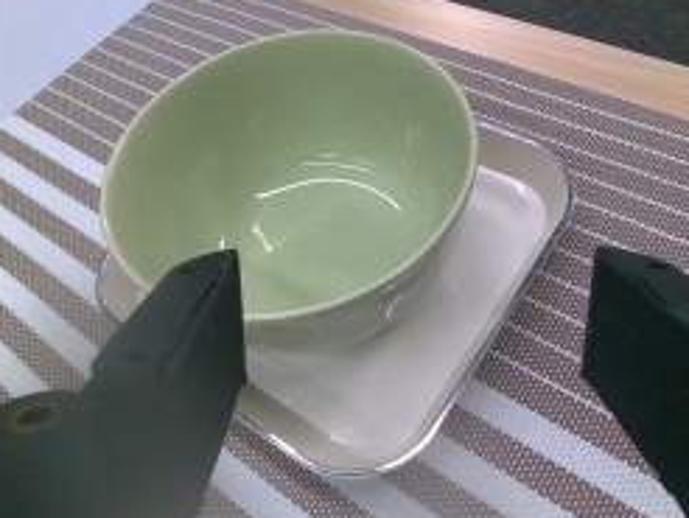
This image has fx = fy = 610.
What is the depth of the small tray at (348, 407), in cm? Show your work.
Physical size ≈ 14.5 cm
Opposite edges: (284, 450), (567, 174)
Size in the image = sqrt((567 - 284)^2 + (450 - 174)^2) = 395 px
Depth = focal length * physical size / size in the image = 610 * 14.5 / 395 = 22.4 cm
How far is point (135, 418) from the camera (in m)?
0.068
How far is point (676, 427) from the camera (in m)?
0.079
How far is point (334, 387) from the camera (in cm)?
21.7
